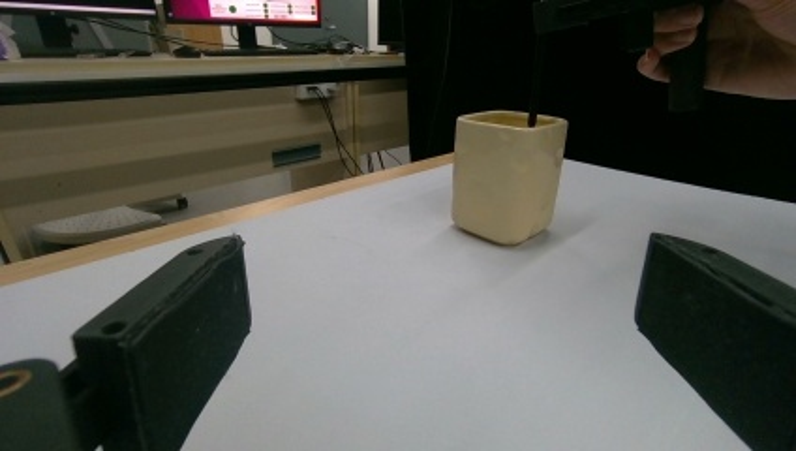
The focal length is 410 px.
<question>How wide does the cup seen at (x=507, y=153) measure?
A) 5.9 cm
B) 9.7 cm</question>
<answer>B</answer>
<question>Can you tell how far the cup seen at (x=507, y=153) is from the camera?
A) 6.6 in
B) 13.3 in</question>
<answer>B</answer>
